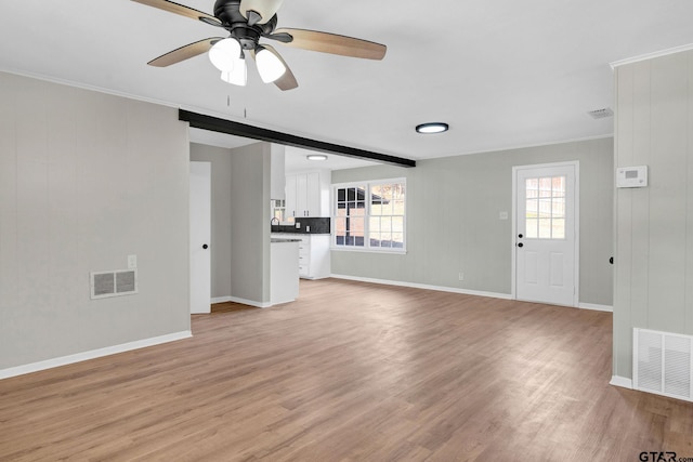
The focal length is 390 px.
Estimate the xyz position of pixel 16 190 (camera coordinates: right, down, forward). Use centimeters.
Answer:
(-265, -32, 316)

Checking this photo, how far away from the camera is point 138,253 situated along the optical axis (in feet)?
12.6

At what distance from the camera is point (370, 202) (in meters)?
8.34

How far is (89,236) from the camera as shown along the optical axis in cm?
354

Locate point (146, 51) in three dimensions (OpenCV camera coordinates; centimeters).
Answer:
(-143, -128, 281)

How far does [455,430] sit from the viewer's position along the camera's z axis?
7.75 ft

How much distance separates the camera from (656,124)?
9.39ft

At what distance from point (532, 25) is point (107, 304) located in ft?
13.4

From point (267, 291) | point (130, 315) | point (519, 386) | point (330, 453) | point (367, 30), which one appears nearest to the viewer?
point (330, 453)

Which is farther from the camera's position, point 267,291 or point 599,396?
point 267,291

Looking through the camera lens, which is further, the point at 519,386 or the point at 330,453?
the point at 519,386

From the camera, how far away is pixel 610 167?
5422 millimetres

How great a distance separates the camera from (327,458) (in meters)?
2.07

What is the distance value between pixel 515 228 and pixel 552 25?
4335mm

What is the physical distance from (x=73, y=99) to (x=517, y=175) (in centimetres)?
587

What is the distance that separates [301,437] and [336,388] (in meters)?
0.69

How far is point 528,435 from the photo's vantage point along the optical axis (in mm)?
2305

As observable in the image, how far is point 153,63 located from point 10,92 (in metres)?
1.78

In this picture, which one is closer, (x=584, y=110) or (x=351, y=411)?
(x=351, y=411)

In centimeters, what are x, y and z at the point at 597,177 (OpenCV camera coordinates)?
(354, -75, 556)

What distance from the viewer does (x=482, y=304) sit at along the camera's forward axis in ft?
19.6

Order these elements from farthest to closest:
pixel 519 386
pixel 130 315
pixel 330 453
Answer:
pixel 130 315, pixel 519 386, pixel 330 453

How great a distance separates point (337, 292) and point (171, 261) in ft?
11.3
